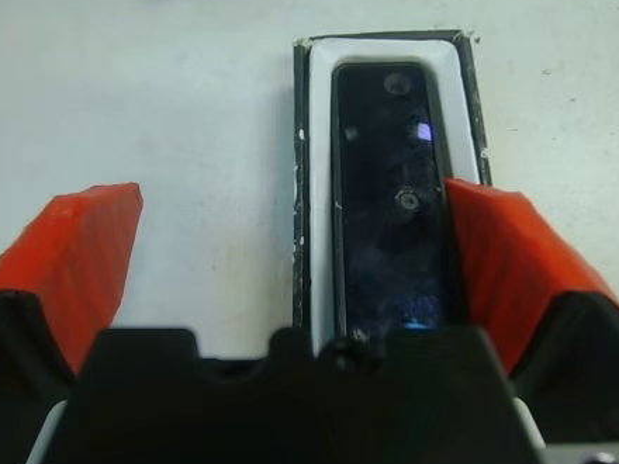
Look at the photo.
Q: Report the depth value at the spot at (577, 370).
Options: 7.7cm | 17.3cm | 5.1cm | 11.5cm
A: 7.7cm
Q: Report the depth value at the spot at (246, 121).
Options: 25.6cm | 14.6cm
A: 14.6cm
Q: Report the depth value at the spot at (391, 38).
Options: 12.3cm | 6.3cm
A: 12.3cm
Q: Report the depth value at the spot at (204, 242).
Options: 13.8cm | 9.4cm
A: 13.8cm
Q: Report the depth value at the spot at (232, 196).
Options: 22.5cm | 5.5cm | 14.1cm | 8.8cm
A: 14.1cm
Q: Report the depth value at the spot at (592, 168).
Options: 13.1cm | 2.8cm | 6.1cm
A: 13.1cm
